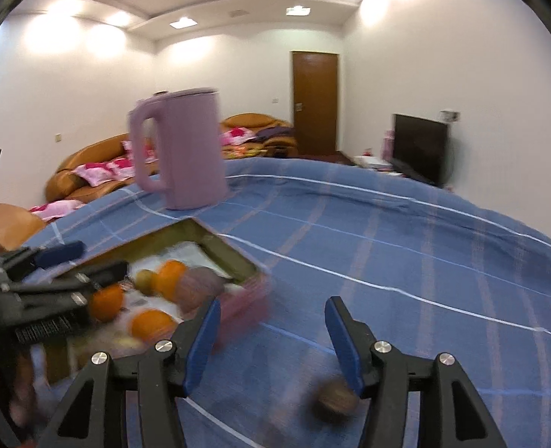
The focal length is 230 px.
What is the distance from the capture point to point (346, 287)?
0.221 metres

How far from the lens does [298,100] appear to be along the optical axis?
379.9 centimetres

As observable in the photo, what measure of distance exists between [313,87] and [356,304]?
4383 mm

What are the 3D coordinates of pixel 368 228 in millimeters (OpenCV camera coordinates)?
(134, 5, 317)

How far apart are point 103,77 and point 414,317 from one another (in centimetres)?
391.9

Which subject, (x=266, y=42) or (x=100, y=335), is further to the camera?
(x=266, y=42)

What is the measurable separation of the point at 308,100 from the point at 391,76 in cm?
210.2

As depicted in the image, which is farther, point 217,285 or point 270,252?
point 270,252

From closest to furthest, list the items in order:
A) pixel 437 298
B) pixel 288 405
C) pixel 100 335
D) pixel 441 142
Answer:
pixel 288 405, pixel 100 335, pixel 437 298, pixel 441 142

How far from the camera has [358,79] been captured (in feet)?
9.399

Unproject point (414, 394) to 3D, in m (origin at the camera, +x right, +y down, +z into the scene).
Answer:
(0.105, 0.123, 0.112)

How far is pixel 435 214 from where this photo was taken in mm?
291

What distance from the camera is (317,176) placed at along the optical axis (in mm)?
394

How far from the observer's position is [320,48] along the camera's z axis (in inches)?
130.51

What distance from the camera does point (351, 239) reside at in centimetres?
30.0

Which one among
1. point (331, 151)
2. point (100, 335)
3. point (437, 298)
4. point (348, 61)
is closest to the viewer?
point (100, 335)

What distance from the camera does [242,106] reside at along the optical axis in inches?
150.52

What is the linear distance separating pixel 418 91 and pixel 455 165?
0.818 m

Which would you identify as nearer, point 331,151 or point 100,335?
point 100,335

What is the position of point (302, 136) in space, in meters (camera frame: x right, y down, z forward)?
(0.498, -1.635, 4.111)

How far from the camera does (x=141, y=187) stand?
0.339 meters

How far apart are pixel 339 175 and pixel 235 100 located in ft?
13.503

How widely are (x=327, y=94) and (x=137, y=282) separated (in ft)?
14.613
